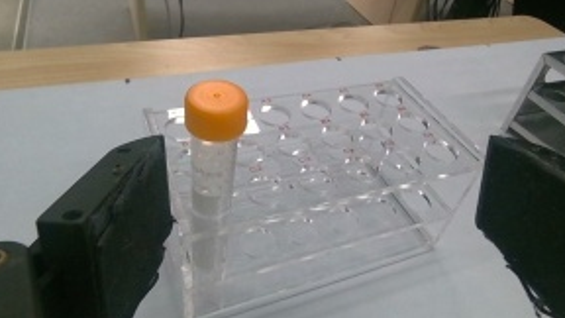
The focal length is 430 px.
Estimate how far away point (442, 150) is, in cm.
21.6
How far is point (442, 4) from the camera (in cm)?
176.5
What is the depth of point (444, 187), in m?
0.23
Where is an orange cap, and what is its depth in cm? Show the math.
Pixel: (214, 97)
Edge pixels: (185, 110), (246, 110)
Apparent size = 246 - 185 = 61 px
True size ≈ 1.9 cm
Distance from the camera = focal length × true size / apparent size = 430 × 1.9 / 61 = 13.4 cm
